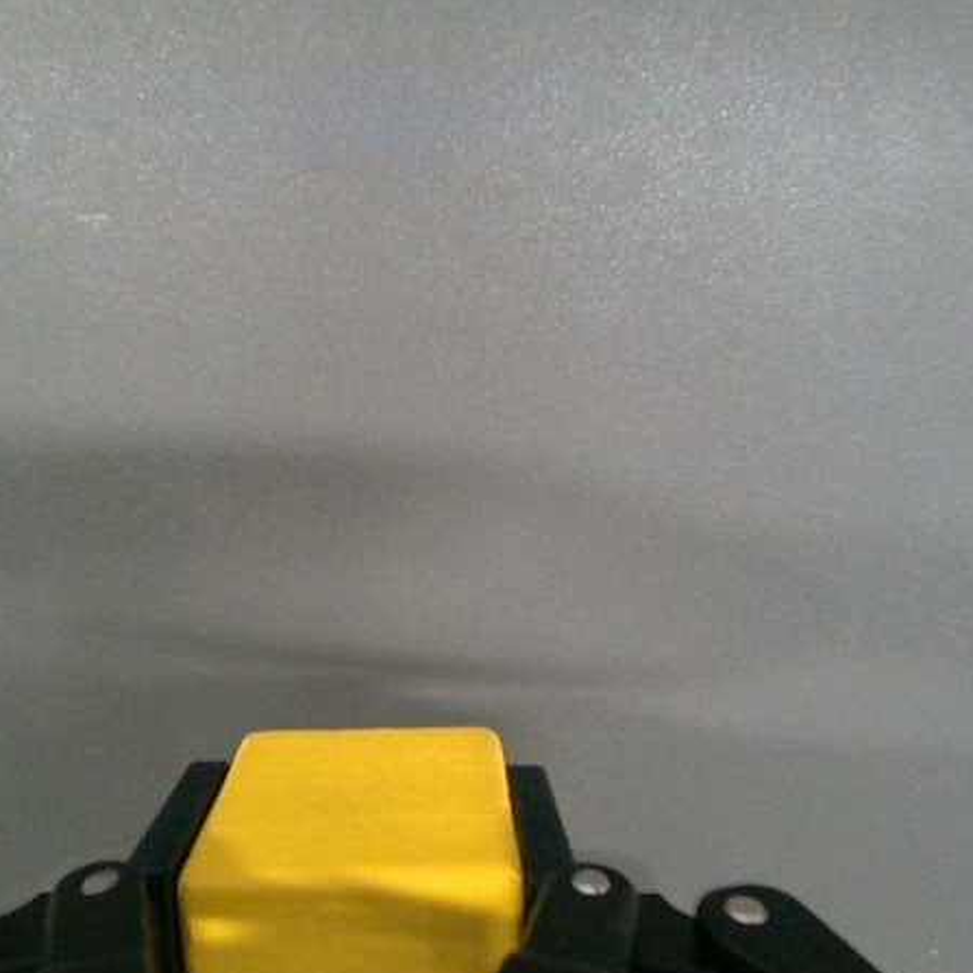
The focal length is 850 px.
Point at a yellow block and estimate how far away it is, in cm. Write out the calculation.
Position in the image: (351, 889)
Endpoints: (179, 884), (521, 884)
Apparent size = 521 − 179 = 342 px
Real size ≈ 4.8 cm
Distance = focal length × real size ÷ apparent size = 850 × 4.8 ÷ 342 = 11.9 cm
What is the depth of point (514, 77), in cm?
18.3
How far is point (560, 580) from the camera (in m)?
0.209
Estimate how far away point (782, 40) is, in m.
0.181
